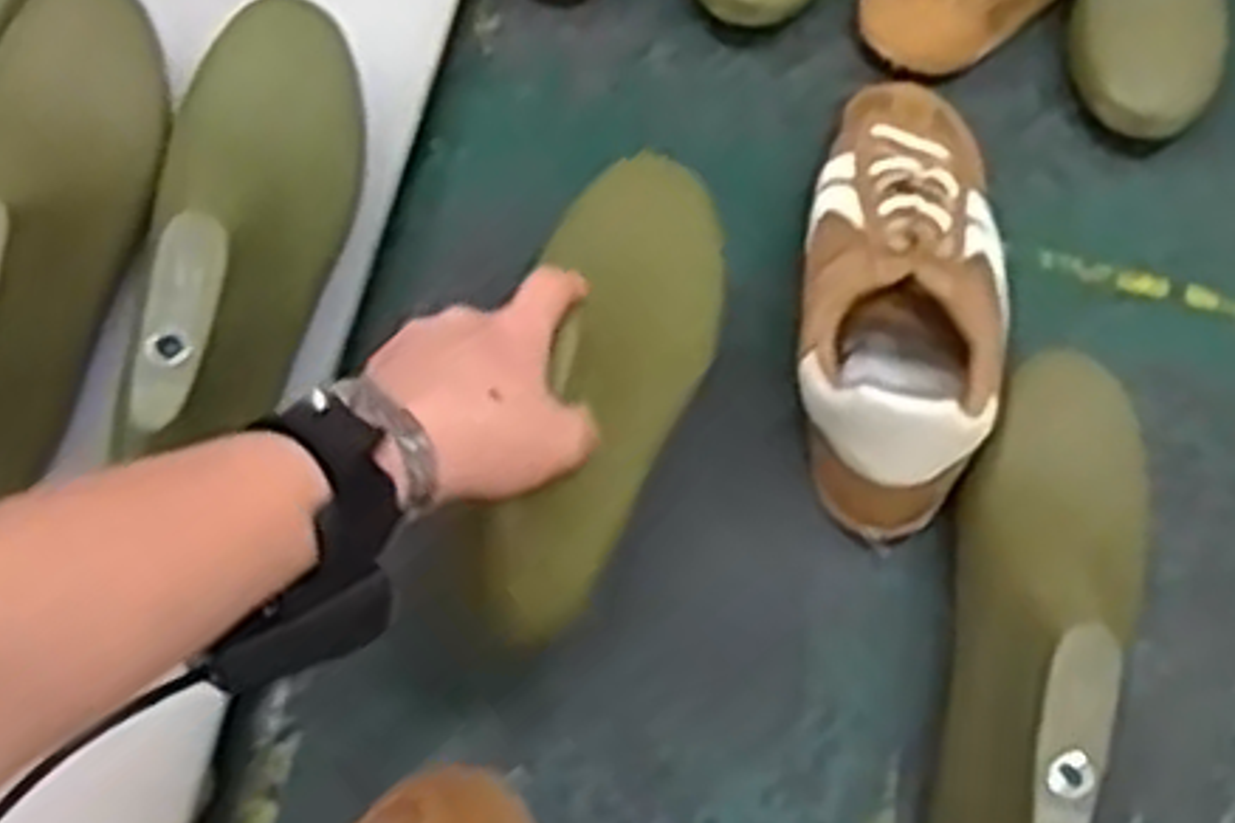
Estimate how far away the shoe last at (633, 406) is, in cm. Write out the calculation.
Edge pixels: (661, 155), (543, 644)
True span parallel to the image plane ≈ 21.5 cm
Span in the image = sqrt((661 - 543)^2 + (644 - 155)^2) = 503 px
Focal length ≈ 1590 px
Depth = focal length * true span / span in the image = 1590 * 21.5 / 503 = 68.0 cm
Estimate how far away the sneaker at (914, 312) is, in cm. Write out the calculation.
Edge pixels: (903, 82), (903, 540)
True span parallel to the image plane ≈ 22.9 cm
Span in the image = 540 - 82 = 458 px
Depth = focal length * true span / span in the image = 1590 * 22.9 / 458 = 79.5 cm
